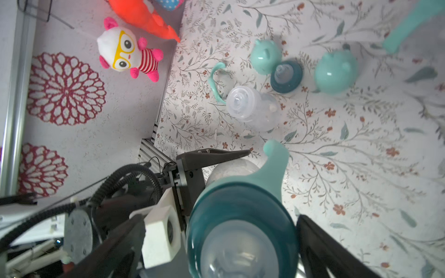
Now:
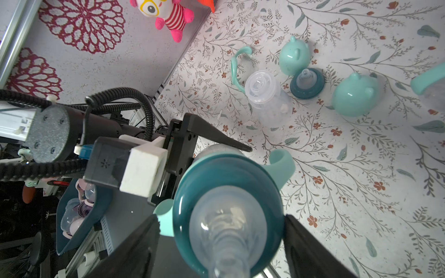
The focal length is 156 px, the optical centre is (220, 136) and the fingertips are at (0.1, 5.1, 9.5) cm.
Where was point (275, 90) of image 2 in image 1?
[255, 101]
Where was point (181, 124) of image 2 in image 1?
[177, 168]
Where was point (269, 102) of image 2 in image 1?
[254, 113]
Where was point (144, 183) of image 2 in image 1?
[162, 250]
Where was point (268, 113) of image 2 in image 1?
[259, 119]
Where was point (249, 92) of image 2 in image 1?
[233, 111]
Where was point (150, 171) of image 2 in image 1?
[162, 236]
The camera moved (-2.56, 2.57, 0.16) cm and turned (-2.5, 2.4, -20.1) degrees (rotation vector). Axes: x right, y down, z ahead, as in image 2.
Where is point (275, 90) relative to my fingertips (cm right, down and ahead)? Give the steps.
Match in image 1: (255, 101)
Lens distortion: small, but non-square pixels can throw off triangulation
Depth by eye ≈ 25.7 cm
Right of the camera ≈ 9.1 cm
Down from the camera ≈ -7.0 cm
From the fingertips = (right, down, depth) − fingertips = (9.1, -7.0, 25.7) − (0.1, 5.1, 9.5) = (9.0, -12.1, 16.2) cm
Between the fingers? no
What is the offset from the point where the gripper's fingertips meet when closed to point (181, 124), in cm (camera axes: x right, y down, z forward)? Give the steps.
Match in image 1: (177, 168)
Lens distortion: small, but non-square pixels can throw off triangulation
Depth by eye ≈ 18.4 cm
Right of the camera = (x − centre x) × depth ÷ focal length = (181 − 220) × 18.4 ÷ 156 = -4.6 cm
Down from the camera = (y − centre y) × depth ÷ focal length = (124 − 136) × 18.4 ÷ 156 = -1.4 cm
From the fingertips = (right, down, depth) − fingertips = (-4.6, -1.4, 18.4) − (0.1, 5.1, 9.5) = (-4.7, -6.5, 8.9) cm
Between the fingers? no
